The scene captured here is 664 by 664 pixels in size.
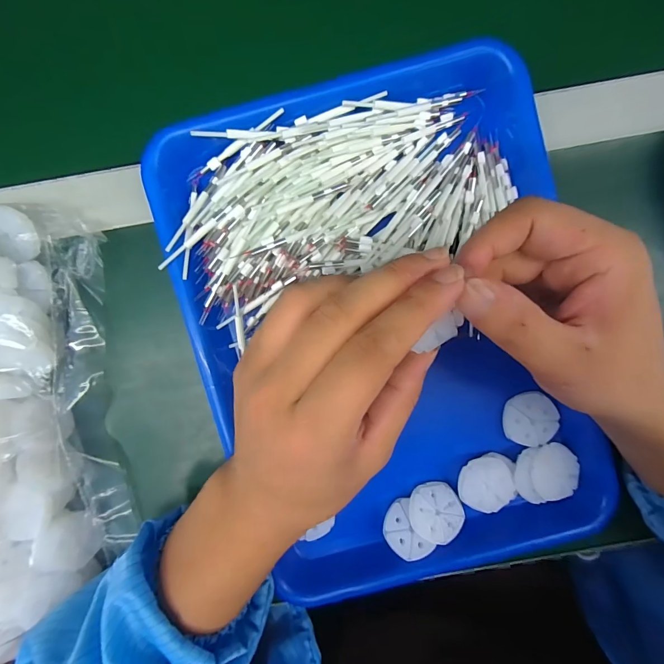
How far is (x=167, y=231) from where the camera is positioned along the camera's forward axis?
0.23 metres

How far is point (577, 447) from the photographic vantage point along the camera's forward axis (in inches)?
10.23

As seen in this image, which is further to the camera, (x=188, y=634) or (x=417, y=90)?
(x=417, y=90)

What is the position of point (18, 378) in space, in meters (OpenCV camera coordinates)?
(-0.207, 0.030, 0.242)

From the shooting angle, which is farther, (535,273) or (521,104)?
(521,104)

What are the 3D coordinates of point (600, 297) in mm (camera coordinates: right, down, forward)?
(118, -15, 161)

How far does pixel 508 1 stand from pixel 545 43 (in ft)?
0.30

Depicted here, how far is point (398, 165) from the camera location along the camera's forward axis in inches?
9.59

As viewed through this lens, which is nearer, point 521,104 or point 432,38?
point 521,104

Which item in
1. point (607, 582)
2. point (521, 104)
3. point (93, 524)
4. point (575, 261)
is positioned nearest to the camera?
point (575, 261)

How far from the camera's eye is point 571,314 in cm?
16.8

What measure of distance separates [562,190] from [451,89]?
0.12 metres

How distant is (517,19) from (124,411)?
79.0 cm

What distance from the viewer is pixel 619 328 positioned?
0.529ft

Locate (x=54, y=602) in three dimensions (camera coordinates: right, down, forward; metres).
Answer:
(-0.184, 0.180, 0.244)

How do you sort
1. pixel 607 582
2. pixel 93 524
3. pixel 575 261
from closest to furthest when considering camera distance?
pixel 575 261 < pixel 93 524 < pixel 607 582

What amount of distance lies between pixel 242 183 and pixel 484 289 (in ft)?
0.54

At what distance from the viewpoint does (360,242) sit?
23.8cm

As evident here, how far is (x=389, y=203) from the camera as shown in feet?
0.79

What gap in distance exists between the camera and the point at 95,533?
0.26 meters

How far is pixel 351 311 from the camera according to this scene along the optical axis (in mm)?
153

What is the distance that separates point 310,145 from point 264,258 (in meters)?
0.08

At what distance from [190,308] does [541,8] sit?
0.72m
